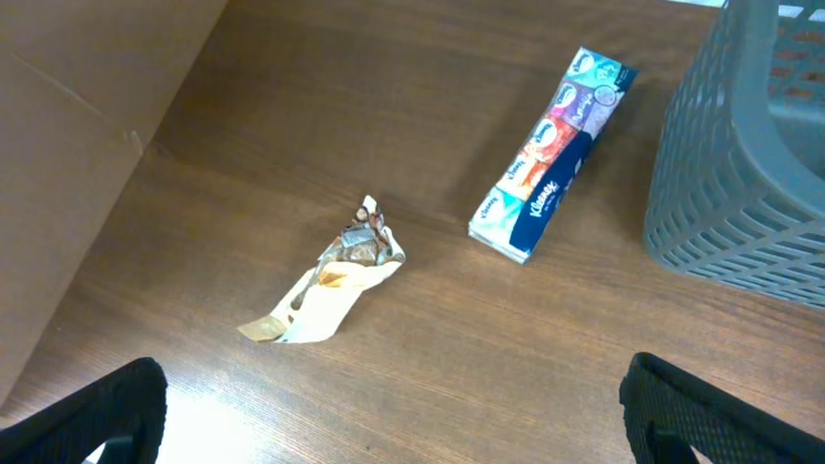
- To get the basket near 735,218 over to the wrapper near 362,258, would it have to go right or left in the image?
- Left.
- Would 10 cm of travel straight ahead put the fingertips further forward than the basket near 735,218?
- No.
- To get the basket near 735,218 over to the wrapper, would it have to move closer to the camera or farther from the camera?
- Farther.
